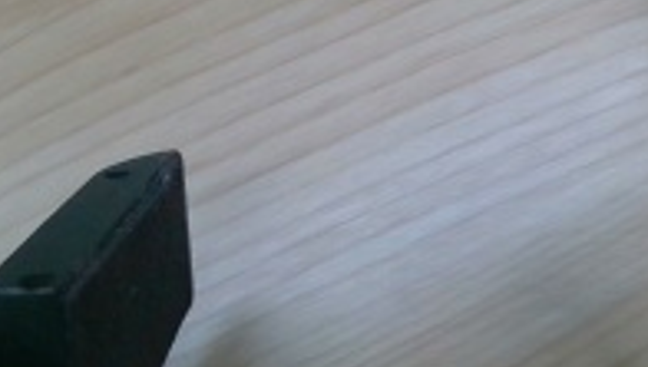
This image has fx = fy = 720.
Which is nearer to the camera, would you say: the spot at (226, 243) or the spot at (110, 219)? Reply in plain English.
The closer one is the spot at (110, 219).

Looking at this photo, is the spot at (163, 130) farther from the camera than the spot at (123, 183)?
Yes.

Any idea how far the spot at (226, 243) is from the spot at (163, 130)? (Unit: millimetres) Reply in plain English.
Roughly 39 mm in a straight line.

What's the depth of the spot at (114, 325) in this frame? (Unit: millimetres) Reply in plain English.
Approximately 80 mm.

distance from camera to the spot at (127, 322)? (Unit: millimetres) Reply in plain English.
I'd estimate 84 mm.

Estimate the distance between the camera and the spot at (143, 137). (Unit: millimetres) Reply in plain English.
Approximately 205 mm.

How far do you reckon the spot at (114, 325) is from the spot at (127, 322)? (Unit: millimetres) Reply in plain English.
About 4 mm.

